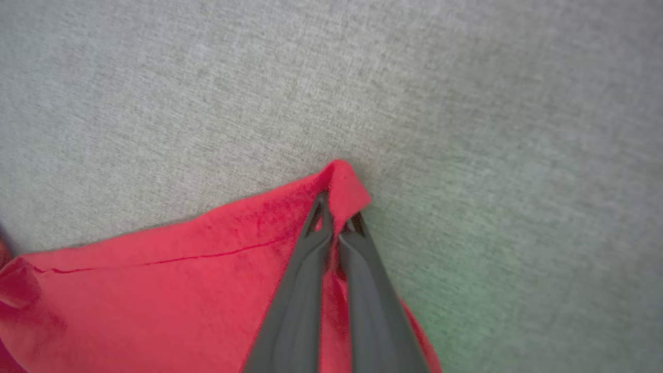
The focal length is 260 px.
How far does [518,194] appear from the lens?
8.5cm

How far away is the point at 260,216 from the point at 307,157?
0.03 metres

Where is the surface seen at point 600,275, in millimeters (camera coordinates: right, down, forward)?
(96, 33, 84)

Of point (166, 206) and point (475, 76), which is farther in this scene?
point (166, 206)

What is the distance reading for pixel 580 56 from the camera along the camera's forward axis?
0.255 ft

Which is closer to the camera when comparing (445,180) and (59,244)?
(445,180)

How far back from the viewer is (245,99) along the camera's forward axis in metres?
0.10

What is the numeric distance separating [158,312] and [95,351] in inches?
2.63

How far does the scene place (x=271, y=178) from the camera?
10.0 cm

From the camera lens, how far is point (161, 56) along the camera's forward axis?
102 mm

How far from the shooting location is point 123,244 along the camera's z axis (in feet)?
0.38

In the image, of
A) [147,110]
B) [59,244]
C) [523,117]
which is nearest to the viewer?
[523,117]

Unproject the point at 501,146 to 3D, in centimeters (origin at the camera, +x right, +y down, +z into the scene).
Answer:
(5.8, -1.3, 8.5)

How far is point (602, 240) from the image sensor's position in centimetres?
8.3

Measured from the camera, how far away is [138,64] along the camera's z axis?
0.10 meters

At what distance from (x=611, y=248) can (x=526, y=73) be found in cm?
6.8

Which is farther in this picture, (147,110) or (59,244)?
(59,244)

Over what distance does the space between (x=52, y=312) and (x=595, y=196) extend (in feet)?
0.88

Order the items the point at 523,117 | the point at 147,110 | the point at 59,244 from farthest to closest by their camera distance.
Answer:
the point at 59,244 > the point at 147,110 > the point at 523,117

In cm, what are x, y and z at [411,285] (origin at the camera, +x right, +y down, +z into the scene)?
(3.1, 3.9, 9.6)

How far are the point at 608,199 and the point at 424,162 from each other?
0.206ft

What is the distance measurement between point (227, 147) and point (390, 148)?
0.06 metres

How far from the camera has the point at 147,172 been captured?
4.36 inches
